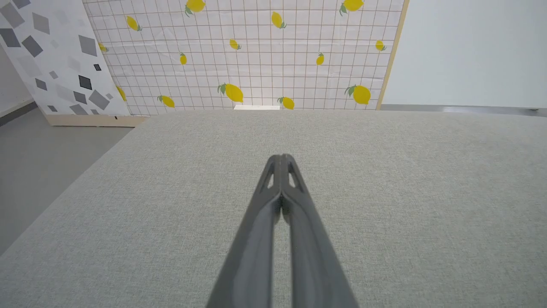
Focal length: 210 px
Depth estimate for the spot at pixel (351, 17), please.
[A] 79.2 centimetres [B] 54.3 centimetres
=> A
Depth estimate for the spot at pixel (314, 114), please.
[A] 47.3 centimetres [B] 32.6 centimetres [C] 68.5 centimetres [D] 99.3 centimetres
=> A
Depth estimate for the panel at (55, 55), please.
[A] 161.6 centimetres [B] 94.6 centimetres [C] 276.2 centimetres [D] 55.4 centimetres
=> B
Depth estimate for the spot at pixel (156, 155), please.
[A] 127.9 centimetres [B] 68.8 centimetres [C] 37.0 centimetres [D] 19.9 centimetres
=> C
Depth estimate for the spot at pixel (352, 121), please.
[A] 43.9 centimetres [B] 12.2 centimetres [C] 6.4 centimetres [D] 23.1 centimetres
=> A
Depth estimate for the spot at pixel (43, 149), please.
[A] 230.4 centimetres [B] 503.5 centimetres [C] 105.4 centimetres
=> C
